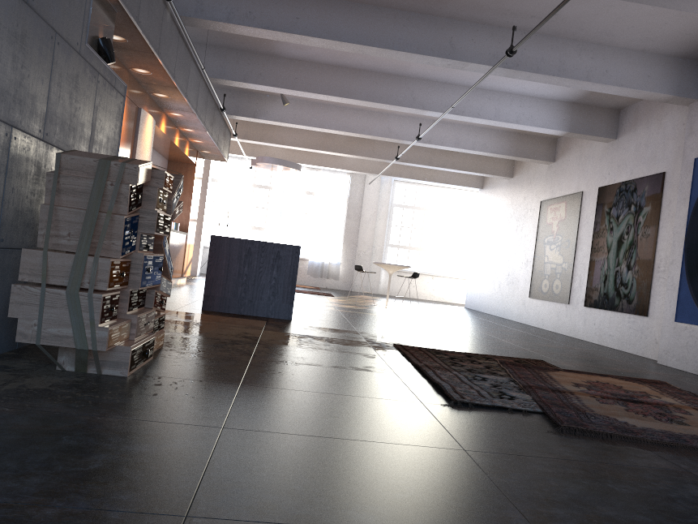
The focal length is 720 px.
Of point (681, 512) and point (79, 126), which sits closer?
point (681, 512)

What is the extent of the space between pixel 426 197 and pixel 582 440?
65.7 ft

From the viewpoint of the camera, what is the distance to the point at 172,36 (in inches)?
325

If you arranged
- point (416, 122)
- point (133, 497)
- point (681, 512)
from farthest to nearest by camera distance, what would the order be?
point (416, 122) → point (681, 512) → point (133, 497)

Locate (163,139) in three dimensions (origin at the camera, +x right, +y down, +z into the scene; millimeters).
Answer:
(-2995, -1970, 11771)

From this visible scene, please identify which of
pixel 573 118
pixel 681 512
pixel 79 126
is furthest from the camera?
pixel 573 118

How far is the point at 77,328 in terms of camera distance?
3.88 metres

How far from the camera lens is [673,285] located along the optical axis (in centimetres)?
920

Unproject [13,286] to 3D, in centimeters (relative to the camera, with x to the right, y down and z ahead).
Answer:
(-176, 13, 386)

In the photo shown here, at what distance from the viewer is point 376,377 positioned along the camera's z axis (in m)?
5.19

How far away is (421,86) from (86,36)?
7278 millimetres

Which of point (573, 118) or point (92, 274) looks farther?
point (573, 118)

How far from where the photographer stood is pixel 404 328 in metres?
10.0

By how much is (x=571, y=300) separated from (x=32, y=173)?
34.6 feet

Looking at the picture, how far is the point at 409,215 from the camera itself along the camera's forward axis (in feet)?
77.2

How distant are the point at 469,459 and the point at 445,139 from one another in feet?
39.9

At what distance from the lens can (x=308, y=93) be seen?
1168 cm

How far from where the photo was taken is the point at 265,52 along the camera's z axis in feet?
37.5

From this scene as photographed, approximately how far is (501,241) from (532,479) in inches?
613

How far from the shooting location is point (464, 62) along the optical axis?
29.1ft

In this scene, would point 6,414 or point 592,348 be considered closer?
point 6,414

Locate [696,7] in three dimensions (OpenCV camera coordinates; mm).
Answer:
(3125, -2287, 6341)

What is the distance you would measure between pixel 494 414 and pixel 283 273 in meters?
5.32
